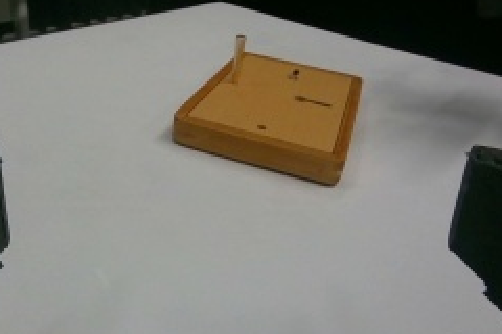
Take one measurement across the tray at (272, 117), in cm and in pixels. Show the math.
Physical span ≈ 11.9 cm
Edges: (202, 88), (353, 131)
Span in the image = √((353 − 202)² + (131 − 88)²) = 157 px
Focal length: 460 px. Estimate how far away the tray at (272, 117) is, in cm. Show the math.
Distance from the camera = focal length × physical span / span in the image = 460 × 11.9 / 157 = 34.9 cm
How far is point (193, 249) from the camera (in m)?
0.24
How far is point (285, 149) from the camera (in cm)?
29.4
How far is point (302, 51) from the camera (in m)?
0.55
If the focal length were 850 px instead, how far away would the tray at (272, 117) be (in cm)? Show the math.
Distance from the camera = focal length × physical span / span in the image = 850 × 11.9 / 157 = 64.4 cm
